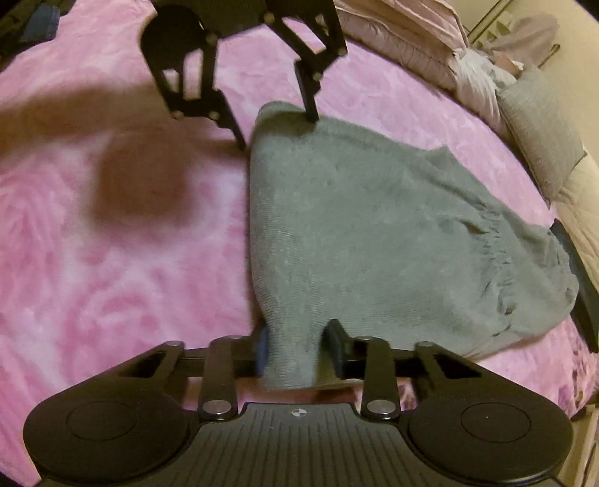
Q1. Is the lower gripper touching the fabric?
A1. Yes, the lower gripper is touching the fabric.

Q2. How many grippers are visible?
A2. There are two grippers visible.

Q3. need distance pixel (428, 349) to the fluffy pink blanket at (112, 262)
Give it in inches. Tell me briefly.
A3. Somewhere around 6.1 inches.

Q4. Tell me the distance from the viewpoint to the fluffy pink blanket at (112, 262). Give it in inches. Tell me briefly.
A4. Approximately 5.1 inches.

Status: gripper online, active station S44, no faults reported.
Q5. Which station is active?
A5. The active station is S44.

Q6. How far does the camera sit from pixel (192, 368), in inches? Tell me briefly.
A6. Pixel (192, 368) sits about 3.1 inches away.

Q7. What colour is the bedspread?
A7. Pink.

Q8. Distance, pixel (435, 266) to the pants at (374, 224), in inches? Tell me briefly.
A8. approx 2.4 inches

